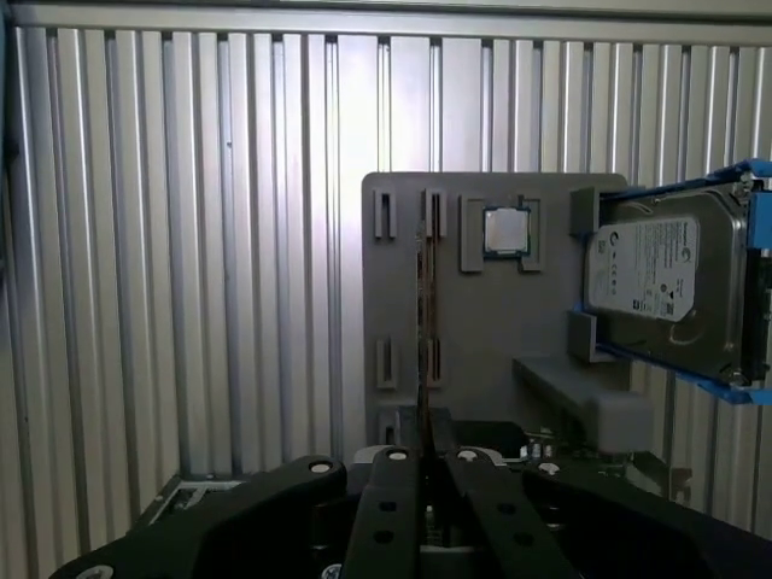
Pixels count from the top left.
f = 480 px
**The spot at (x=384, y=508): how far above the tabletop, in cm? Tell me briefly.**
Measured up from the tabletop, the spot at (x=384, y=508) is at 27.4cm.

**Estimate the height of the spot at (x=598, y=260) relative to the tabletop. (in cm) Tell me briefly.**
The spot at (x=598, y=260) is 3.5cm above the tabletop.

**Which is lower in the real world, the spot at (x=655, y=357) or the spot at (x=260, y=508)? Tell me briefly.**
The one that's lower is the spot at (x=655, y=357).

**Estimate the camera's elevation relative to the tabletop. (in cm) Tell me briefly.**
The camera is 36.6cm above the tabletop.

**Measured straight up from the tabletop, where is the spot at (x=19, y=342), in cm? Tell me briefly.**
Relative to the tabletop, the height of the spot at (x=19, y=342) is 0.0cm.

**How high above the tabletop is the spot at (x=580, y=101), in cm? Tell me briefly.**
The spot at (x=580, y=101) is 0.0cm above the tabletop.

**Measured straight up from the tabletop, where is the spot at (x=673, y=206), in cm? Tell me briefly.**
The spot at (x=673, y=206) is 10.9cm above the tabletop.

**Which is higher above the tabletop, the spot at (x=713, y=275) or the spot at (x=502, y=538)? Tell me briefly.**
The one that's higher is the spot at (x=502, y=538).

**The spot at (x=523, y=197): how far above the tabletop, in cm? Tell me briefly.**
Relative to the tabletop, the height of the spot at (x=523, y=197) is 1.6cm.

